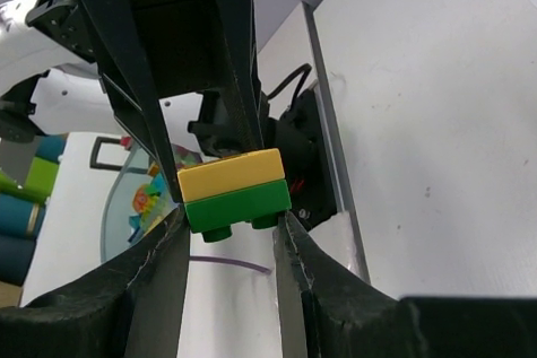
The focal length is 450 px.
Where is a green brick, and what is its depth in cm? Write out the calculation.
Location: (267, 199)
Edge pixels: (188, 218), (288, 195)
Size in pixels = sqrt((288 - 188)**2 + (218 - 195)**2) = 103 px
Real size ~ 3.2 cm
Depth = focal length * real size / size in pixels = 450 * 3.2 / 103 = 14.0 cm
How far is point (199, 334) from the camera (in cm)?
67.7
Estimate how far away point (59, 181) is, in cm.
246.1
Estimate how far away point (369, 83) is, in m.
0.501
